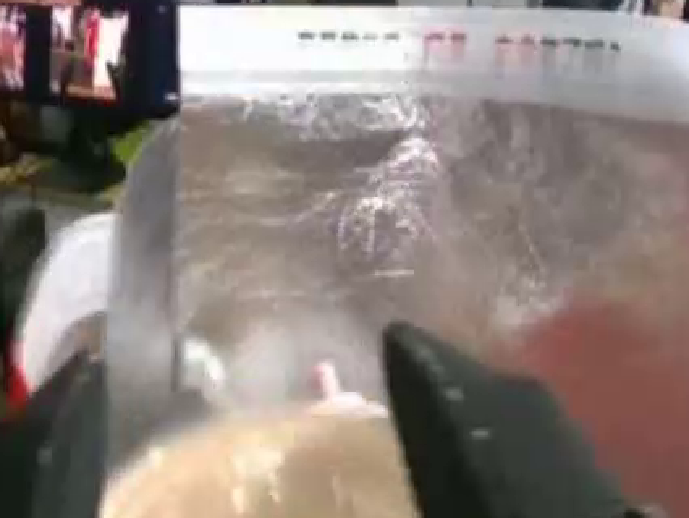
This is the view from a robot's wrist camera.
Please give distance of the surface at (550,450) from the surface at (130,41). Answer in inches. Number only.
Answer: 47.1
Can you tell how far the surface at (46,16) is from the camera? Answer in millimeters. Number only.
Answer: 1227
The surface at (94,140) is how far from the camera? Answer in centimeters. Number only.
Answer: 130.9
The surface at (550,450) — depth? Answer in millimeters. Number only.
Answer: 101
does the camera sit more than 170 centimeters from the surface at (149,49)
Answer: No.
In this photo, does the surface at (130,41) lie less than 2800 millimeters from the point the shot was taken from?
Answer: Yes.
